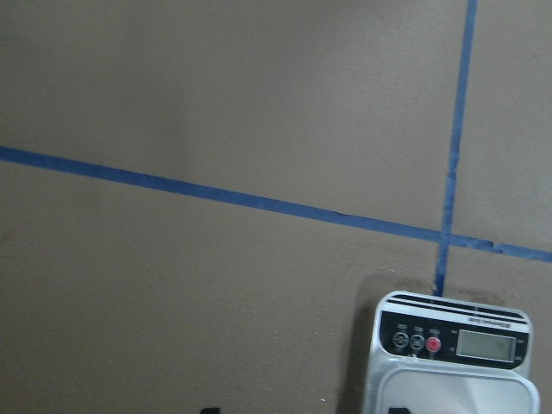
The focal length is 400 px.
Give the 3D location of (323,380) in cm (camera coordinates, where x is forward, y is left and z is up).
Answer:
(33.1, -3.8, -14.2)

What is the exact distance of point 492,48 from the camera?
1.221ft

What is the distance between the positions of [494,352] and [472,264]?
7.6cm

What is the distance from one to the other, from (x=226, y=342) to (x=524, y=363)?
0.850ft

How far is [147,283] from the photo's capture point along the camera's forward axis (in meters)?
0.31

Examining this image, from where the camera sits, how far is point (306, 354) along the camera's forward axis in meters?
0.33

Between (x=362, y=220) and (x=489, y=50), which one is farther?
(x=489, y=50)

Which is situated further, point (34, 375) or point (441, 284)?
point (441, 284)

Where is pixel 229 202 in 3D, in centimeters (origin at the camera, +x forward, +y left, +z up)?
(32.1, 3.7, 0.6)

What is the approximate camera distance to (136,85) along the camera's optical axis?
12.19 inches

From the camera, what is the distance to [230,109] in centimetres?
32.3

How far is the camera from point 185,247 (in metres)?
0.31

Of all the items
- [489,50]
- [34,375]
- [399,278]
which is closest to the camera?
[34,375]

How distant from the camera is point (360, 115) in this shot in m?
0.34

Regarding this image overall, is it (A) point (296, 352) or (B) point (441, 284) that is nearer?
(A) point (296, 352)

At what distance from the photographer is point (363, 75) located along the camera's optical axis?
0.35 m

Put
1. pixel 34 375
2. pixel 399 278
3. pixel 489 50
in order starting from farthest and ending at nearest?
pixel 489 50 > pixel 399 278 > pixel 34 375

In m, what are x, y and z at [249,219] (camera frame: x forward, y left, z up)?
(0.324, 0.022, -0.008)

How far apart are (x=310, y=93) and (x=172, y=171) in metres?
0.13

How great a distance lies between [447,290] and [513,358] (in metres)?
0.08

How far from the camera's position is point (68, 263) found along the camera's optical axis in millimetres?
296

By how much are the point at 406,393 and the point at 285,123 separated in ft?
0.77

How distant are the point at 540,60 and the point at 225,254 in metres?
0.35
